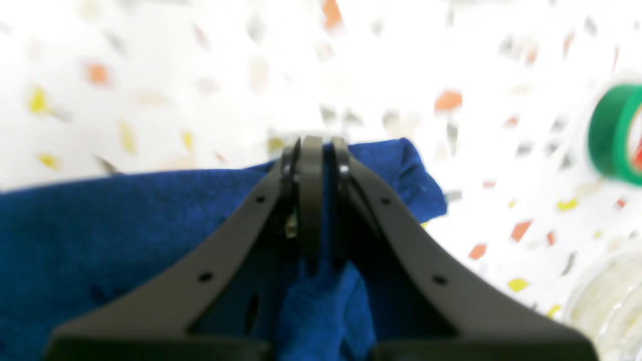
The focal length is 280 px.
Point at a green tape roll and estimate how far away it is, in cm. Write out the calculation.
Pixel: (616, 119)
Edge pixels: (614, 86), (614, 177)
Size in the image = 177 - 86 = 91 px
Physical size: about 4.3 cm
Depth = focal length * physical size / size in the image = 280 * 4.3 / 91 = 13.2 cm
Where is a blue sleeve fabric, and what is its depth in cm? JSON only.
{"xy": [94, 233], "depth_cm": 10.2}
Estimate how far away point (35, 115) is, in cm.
10.2
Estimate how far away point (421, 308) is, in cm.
5.5
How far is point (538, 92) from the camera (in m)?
0.12
